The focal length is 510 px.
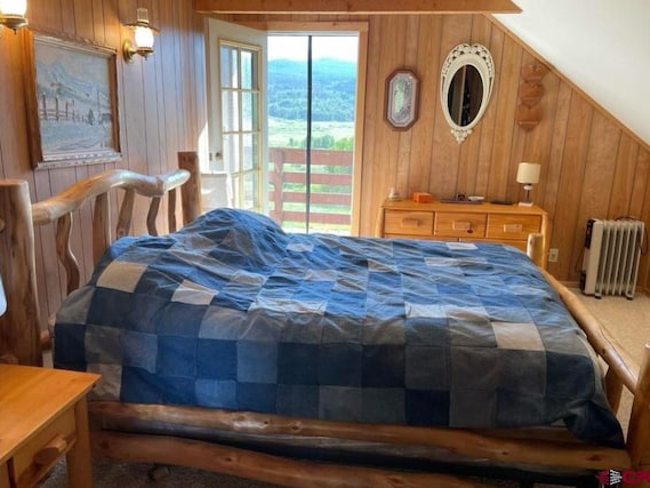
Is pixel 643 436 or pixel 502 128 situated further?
pixel 502 128

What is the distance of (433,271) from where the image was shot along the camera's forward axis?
2311 millimetres

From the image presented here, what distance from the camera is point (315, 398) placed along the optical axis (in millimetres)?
1642

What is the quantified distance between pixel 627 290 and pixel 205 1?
3.81 metres

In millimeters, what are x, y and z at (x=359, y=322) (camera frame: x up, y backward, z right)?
(-263, -1700, 114)

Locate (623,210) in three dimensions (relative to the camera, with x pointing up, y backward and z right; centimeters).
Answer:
(26, -409, 238)

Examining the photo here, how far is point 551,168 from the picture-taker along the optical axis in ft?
13.5

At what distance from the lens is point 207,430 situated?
5.93 ft

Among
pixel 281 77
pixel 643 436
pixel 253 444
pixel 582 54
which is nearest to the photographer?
pixel 643 436

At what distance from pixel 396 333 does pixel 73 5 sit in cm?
200

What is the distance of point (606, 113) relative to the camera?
391 cm

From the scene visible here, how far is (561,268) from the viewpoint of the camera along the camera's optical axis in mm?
4270

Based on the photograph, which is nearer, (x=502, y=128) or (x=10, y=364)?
(x=10, y=364)

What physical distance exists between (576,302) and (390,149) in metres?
2.39

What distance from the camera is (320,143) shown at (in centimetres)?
511

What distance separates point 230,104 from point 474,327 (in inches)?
109

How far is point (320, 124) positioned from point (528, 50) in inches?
78.3

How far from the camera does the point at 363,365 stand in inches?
63.9

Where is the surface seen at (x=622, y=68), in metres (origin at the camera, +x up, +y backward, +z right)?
(1.01, -2.92, 1.70)

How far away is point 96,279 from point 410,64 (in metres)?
3.13

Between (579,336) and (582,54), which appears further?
(582,54)

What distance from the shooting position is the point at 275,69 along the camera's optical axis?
16.2 ft

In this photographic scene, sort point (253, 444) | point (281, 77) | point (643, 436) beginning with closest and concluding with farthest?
point (643, 436) → point (253, 444) → point (281, 77)
